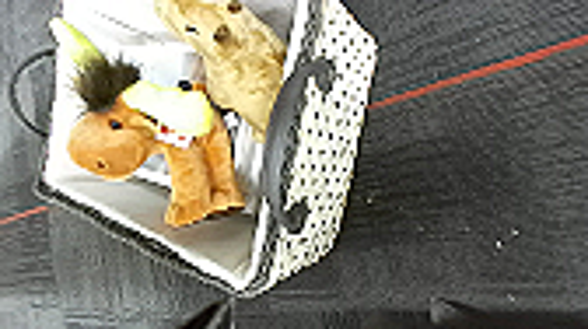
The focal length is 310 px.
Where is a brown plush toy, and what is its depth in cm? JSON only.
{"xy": [239, 47], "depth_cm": 26.6}
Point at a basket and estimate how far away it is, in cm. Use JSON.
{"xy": [243, 250], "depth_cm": 32.4}
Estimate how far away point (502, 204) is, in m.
0.316
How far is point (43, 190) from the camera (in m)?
0.427
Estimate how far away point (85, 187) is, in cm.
43.1
